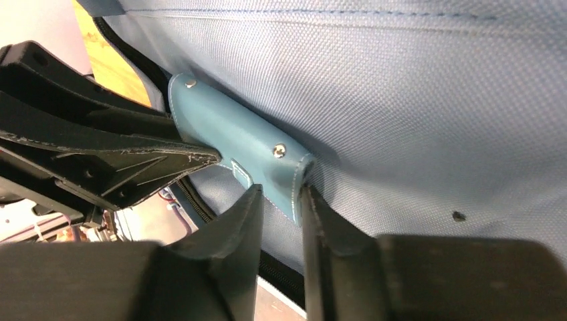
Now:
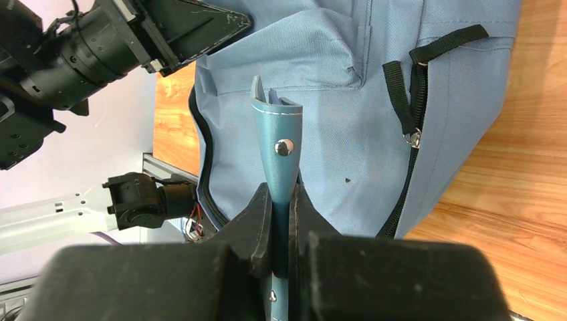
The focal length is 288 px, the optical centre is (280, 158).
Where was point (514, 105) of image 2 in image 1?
out of view
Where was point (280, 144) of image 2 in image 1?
moved
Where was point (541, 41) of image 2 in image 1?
out of view
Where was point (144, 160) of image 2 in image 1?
hidden
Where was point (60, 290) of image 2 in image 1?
on the gripper
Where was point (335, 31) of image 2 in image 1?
out of view
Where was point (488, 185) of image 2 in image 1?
out of view
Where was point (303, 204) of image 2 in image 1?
on the gripper
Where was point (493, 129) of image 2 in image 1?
out of view
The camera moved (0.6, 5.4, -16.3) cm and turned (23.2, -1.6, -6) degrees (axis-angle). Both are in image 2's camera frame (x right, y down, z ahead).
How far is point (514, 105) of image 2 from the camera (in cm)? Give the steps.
Match in image 1: out of view, so can't triangulate
Depth ≈ 20.7 cm
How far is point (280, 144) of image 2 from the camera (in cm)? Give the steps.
Match in image 1: it moved, so can't triangulate
Depth ≈ 10.9 cm
